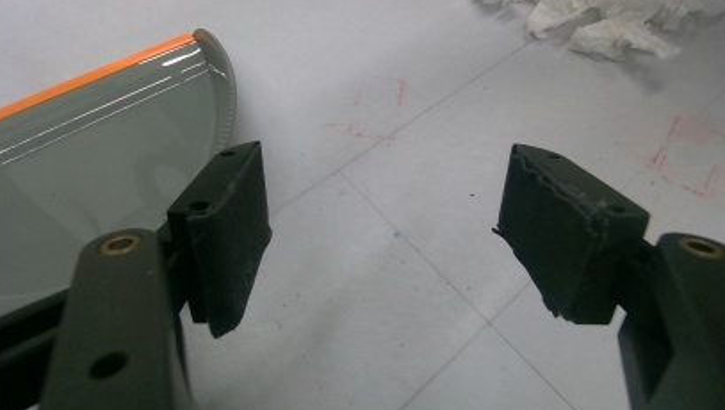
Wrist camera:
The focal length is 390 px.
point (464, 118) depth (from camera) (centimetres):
20
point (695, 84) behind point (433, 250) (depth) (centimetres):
4
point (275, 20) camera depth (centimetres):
24
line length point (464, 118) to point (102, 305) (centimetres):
18
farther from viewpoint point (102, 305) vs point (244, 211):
point (244, 211)
